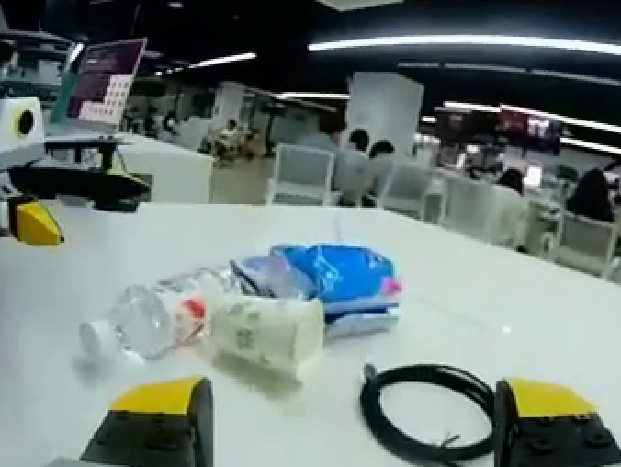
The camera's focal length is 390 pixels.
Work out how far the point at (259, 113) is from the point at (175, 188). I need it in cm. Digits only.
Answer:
325.4
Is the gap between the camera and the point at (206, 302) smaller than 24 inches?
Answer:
Yes.
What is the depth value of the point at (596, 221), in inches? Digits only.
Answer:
82.4
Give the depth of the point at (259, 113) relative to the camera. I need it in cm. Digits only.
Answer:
514.6
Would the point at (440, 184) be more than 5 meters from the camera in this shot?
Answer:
No.
